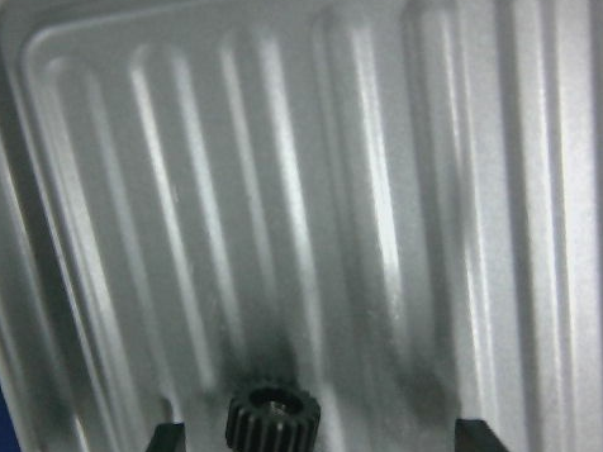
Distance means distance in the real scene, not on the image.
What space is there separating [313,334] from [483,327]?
42 millimetres

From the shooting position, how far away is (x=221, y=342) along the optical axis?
0.480ft

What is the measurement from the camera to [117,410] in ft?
0.490

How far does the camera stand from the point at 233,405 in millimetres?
139

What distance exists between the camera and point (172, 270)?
14.1 centimetres

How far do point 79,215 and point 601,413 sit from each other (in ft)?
0.461

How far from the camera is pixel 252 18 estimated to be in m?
0.129

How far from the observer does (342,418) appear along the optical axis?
0.500 ft

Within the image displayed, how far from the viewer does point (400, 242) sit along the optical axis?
0.466ft

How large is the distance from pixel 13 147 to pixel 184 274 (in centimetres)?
4.9

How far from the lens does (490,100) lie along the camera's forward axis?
135 mm

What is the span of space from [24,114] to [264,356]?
0.080 m

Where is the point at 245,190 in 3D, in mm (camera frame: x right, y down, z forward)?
(-13, -8, 137)

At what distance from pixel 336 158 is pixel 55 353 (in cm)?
8.4

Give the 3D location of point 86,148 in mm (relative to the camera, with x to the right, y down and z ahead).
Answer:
(-49, -18, 133)

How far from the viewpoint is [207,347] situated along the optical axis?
146 millimetres

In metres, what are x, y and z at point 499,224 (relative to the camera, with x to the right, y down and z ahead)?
(0.047, 0.000, 0.142)
